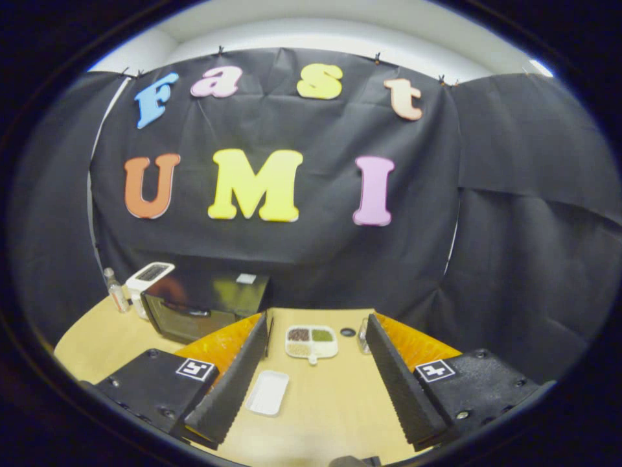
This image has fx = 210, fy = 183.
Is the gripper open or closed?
It is open.

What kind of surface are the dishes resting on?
They are resting on a light wood-coloured table.

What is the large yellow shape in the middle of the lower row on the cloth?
It is a letter M.

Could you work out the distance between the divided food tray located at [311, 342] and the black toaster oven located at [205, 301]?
34.1 centimetres

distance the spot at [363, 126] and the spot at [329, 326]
89.6 centimetres

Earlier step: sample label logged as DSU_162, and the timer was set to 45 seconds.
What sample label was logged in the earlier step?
The sample label logged was DSU_162.

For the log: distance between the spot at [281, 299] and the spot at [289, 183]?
54.3 centimetres

